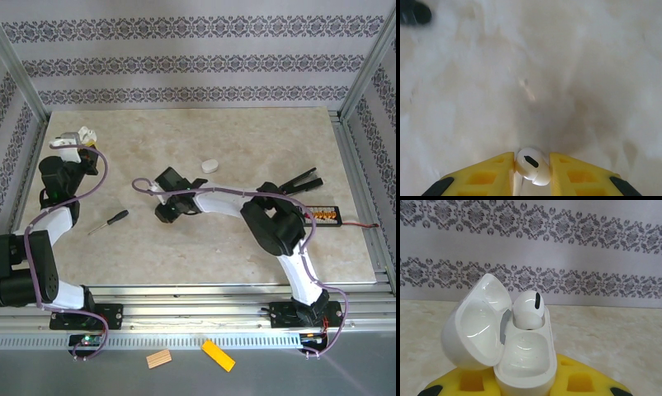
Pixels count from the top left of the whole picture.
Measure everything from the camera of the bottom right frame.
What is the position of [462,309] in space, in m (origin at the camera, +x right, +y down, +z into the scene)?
(-0.023, 0.004, 0.066)

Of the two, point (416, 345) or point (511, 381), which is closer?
point (511, 381)

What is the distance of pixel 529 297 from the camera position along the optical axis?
93mm

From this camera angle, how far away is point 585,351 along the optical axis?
412mm

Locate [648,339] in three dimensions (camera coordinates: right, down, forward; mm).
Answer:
(283, 100, 484)

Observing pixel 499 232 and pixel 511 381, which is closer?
pixel 511 381

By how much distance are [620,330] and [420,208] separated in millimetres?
508

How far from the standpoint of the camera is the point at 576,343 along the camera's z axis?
425mm

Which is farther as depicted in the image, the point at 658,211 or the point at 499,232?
the point at 658,211

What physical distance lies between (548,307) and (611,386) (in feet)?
1.491

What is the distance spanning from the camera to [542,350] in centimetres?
7.3

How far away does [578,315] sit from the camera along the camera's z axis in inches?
20.17

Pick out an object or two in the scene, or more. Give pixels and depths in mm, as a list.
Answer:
- open charging case (527, 362): 68 mm

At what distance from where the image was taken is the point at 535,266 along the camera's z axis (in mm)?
460

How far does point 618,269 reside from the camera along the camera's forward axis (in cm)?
51.4

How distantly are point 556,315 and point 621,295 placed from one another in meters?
0.215

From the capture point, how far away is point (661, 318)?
1.897 ft
